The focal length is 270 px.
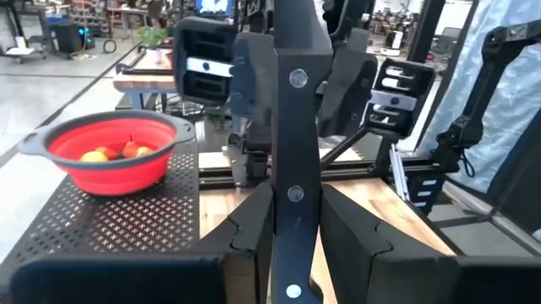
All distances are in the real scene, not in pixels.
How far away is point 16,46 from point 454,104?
261.39 inches

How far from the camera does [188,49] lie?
0.651 ft

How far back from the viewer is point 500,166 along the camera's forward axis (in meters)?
2.116

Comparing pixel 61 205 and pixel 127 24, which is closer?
pixel 61 205

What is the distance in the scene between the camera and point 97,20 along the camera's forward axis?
4999mm

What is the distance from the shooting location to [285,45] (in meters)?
0.089

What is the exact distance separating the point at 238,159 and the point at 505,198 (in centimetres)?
235.0

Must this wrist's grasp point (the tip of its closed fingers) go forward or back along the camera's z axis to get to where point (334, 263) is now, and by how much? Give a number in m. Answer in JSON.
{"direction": "back", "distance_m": 0.024}

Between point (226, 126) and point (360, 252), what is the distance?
2.621 meters

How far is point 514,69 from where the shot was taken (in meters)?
1.934

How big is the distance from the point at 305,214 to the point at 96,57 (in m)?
6.195

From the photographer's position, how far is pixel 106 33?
5.151 metres

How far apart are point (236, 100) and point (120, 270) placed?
0.559ft

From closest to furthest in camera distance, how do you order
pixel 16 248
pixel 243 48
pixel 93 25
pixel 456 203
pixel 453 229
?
pixel 243 48 → pixel 16 248 → pixel 453 229 → pixel 456 203 → pixel 93 25

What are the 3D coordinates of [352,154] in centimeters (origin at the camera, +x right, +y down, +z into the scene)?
(26.8, -0.1, 91.1)

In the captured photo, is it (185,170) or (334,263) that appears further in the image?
(185,170)

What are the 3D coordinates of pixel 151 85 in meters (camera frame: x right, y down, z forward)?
(-0.667, -0.381, 1.508)

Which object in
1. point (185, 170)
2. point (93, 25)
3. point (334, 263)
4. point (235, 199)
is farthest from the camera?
point (93, 25)

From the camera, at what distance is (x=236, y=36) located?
18.8 cm

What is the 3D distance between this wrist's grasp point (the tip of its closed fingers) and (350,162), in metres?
0.773

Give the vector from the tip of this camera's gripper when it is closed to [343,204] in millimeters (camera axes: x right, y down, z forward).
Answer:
(12, -3, -24)

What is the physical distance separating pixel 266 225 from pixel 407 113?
7.08 inches

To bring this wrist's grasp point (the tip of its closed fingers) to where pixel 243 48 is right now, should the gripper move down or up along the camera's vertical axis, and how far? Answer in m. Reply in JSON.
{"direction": "up", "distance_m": 0.090}

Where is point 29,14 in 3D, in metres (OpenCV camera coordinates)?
(-4.261, -2.451, 4.763)

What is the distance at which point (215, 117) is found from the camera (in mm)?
2676

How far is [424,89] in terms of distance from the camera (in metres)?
0.206
